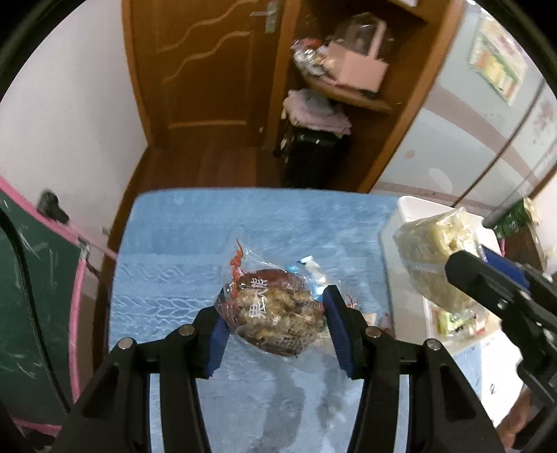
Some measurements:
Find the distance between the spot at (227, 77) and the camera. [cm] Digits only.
93.0
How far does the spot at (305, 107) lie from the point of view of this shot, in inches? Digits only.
34.5
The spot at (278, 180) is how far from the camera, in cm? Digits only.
128.0
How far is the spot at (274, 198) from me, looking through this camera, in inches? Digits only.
13.9
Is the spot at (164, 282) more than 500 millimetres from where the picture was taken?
no
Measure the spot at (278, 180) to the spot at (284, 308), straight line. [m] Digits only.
1.244
